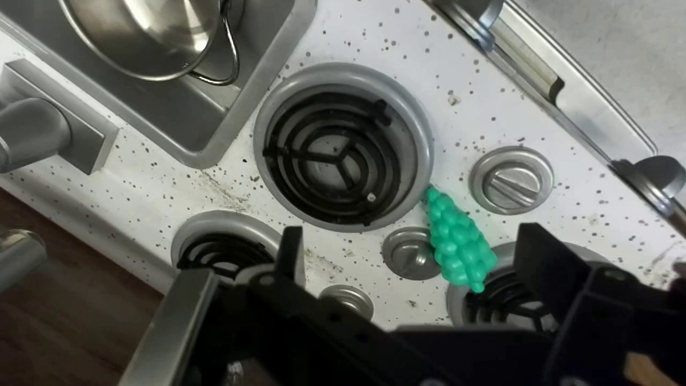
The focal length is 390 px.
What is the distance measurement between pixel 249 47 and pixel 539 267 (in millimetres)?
230

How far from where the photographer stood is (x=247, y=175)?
32.6 centimetres

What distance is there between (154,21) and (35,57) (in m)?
0.109

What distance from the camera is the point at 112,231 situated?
400mm

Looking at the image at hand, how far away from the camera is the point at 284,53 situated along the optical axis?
0.261m

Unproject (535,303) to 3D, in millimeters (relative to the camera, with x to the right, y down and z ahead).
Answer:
(153, 87, 312)

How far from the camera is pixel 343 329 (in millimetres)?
86

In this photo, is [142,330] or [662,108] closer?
[142,330]

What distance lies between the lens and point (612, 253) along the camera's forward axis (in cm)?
28.7

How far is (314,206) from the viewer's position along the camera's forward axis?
311 mm

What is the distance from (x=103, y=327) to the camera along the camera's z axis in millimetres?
389

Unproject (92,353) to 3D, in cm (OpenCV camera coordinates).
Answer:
(-23.6, 15.2, 37.3)

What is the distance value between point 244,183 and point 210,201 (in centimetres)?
4.2

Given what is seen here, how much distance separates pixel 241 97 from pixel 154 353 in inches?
9.01

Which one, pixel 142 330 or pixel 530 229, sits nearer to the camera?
pixel 530 229

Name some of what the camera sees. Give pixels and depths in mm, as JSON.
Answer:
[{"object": "grapes", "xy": [459, 238], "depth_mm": 271}]

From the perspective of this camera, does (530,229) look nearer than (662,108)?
Yes

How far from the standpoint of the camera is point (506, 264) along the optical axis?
11.76 inches
